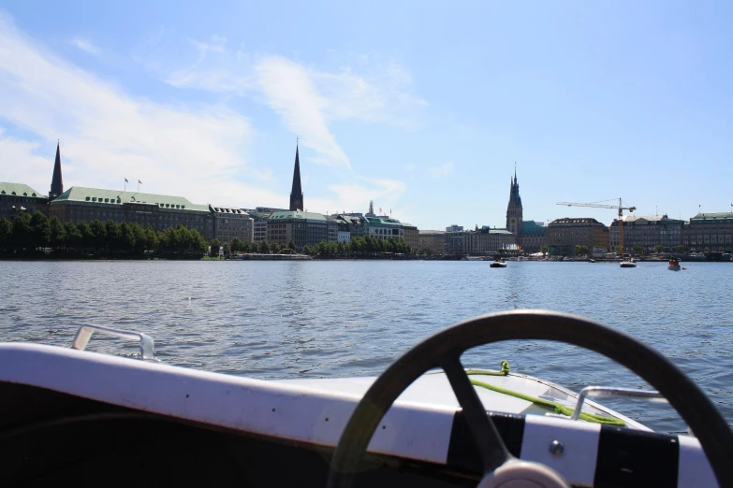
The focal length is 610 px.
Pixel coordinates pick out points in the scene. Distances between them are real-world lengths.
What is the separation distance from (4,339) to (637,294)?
43726 mm

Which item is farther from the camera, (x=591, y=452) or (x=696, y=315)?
(x=696, y=315)

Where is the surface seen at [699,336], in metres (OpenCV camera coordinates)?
(12.17, 3.37, 22.23)

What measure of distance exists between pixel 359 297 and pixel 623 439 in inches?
1526

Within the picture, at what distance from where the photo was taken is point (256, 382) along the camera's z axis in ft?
8.53

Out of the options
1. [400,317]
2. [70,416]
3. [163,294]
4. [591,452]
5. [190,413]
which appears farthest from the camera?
[163,294]

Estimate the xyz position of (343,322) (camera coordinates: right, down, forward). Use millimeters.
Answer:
(-991, 3348, 25766)

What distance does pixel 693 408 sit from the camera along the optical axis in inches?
64.6

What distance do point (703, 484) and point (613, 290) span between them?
55.6 metres

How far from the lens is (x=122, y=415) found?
3.39 meters

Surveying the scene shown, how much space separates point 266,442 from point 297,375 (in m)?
11.0

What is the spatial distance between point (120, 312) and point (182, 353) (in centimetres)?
1259

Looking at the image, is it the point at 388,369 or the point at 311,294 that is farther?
the point at 311,294

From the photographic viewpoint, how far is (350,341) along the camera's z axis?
2027cm

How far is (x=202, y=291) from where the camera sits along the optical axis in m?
45.1

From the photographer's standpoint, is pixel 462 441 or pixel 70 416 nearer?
pixel 462 441

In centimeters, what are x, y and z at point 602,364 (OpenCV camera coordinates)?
(607, 309, 1566)

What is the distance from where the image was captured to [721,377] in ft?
48.0

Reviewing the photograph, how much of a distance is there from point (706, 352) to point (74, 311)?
25.8 meters

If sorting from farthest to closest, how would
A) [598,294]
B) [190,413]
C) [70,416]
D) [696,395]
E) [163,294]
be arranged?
1. [598,294]
2. [163,294]
3. [70,416]
4. [190,413]
5. [696,395]

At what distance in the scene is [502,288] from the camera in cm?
5888

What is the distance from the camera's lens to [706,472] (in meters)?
2.11

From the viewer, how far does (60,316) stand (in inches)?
1032
